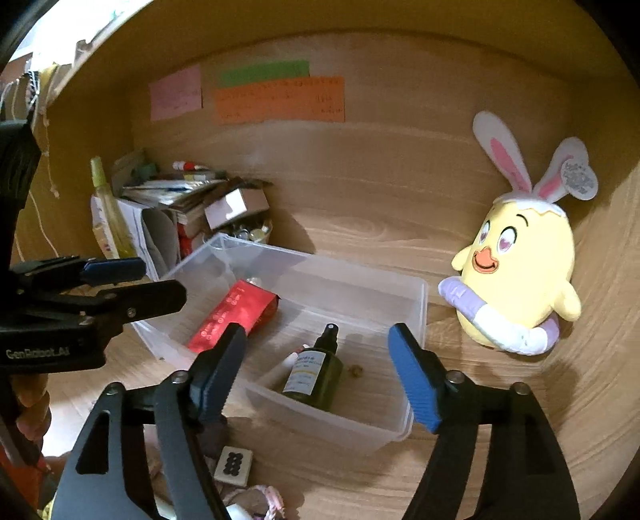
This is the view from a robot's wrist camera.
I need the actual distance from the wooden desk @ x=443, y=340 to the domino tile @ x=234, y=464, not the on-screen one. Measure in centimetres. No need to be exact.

That's roughly 26 centimeters.

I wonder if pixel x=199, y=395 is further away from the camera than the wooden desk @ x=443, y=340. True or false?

false

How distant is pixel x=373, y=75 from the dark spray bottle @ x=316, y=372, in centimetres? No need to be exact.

roughly 34 centimeters

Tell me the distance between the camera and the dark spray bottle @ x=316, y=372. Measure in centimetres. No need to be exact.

The depth is 19 centimeters.

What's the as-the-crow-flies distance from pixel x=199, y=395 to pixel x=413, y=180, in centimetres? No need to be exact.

Straight line: 33 centimeters.

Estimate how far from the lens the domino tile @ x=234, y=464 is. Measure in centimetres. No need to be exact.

Roughly 14 centimeters.

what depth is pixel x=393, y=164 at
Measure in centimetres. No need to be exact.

I'd say 30 centimeters.

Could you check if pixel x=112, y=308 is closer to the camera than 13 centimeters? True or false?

true

